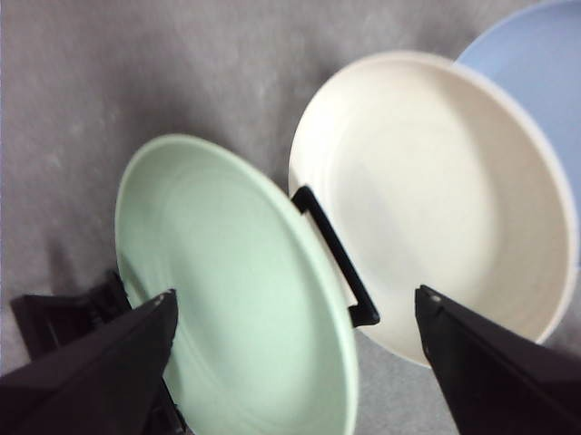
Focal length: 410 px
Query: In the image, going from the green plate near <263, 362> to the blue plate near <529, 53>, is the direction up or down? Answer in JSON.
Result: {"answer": "up"}
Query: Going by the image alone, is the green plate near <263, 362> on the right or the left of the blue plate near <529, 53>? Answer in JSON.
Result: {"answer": "left"}
